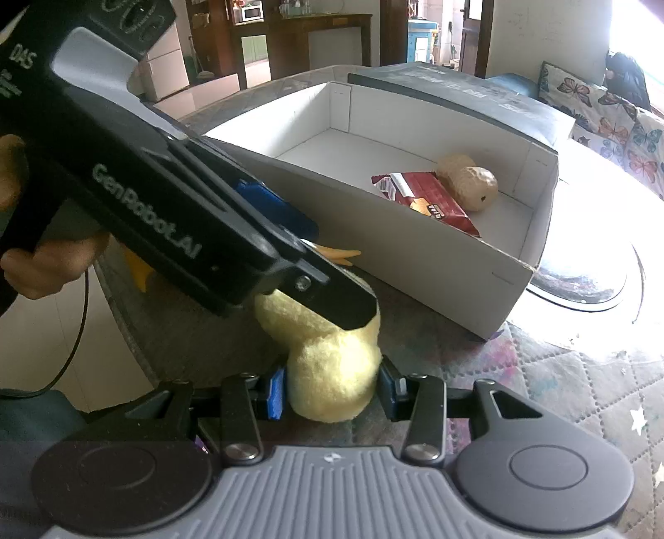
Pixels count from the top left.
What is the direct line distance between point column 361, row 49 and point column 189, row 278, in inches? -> About 105 in
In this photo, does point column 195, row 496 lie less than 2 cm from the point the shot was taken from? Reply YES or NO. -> NO
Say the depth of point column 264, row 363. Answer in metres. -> About 0.18 m
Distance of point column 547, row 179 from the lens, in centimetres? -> About 23 cm
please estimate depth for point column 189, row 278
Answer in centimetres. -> About 6 cm
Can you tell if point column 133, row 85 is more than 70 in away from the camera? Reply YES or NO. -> YES
